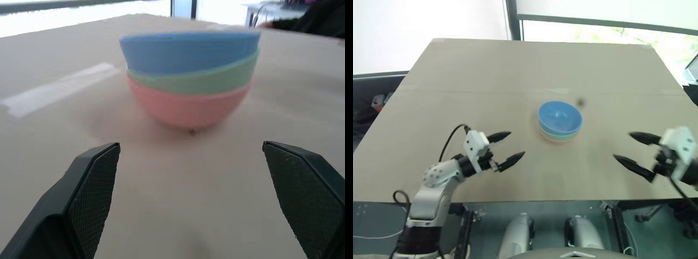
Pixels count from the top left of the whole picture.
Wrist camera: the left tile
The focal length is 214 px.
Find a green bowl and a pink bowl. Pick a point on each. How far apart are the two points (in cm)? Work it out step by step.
Green bowl: at (215, 77), depth ≈ 18.2 cm
Pink bowl: at (186, 106), depth ≈ 19.6 cm
Difference across the image ≈ 3.3 cm
Depth difference = 19.6 - 18.2 = 1.4 cm
Total distance = sqrt(difference across the image^2 + depth difference^2) = sqrt(3.3^2 + 1.4^2) = 3.6 cm
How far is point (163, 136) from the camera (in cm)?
23.3
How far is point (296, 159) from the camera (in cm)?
7.6
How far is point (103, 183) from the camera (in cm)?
7.9
